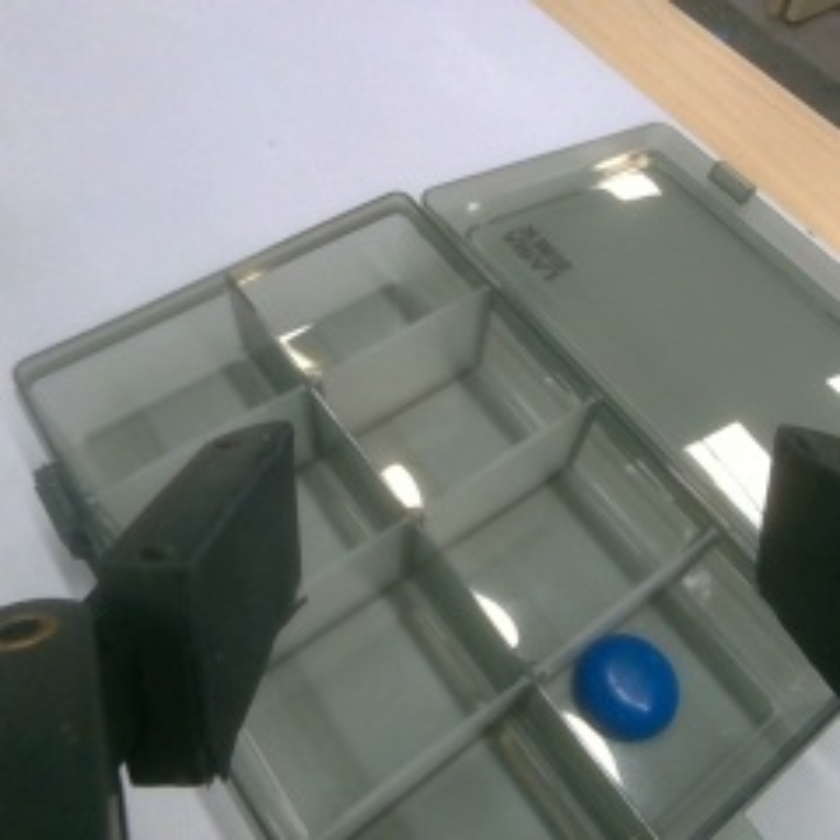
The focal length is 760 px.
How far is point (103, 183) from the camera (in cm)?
29.8
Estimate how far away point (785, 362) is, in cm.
27.5
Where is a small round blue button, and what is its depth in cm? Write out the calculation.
Location: (628, 684)
Edge pixels: (572, 687), (677, 687)
Span in the image = 677 - 572 = 105 px
Real span ≈ 2.9 cm
Depth = focal length · real span / span in the image = 760 · 2.9 / 105 = 21.0 cm
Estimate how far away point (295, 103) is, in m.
0.332
